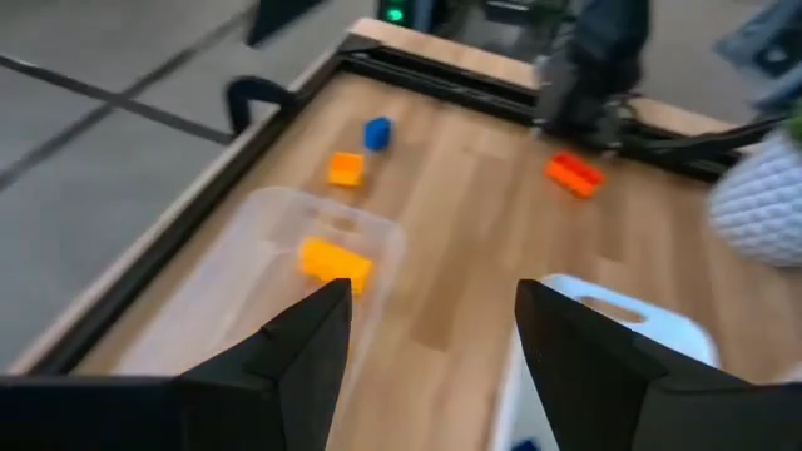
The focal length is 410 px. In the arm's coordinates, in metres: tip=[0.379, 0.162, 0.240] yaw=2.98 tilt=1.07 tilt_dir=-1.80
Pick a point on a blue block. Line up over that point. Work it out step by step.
Blue block: pixel (380, 125)
Spot straight below the gripper: below the picture
Error right in the picture ≈ -0.018 m
Error up in the picture ≈ 0.376 m
Picture right, in the arm's axes = (cos(yaw), sin(yaw)) = (cos(2.98), sin(2.98)) = (-0.987, 0.161)
Picture up, in the arm's axes = (-sin(yaw), cos(yaw)) = (-0.161, -0.987)
Move = error right × picture right + error up × picture up = -0.018 × (-0.987, 0.161) + 0.376 × (-0.161, -0.987) = (-0.043, -0.374) m
Goal = tip + move = (0.379, 0.162) + (-0.043, -0.374) = (0.336, -0.212) m
Length of the move = √((-0.043)² + (-0.374)²) = 0.376 m
Lined up already (within 0.02 m)? 0.376 ≥ 0.02, so no
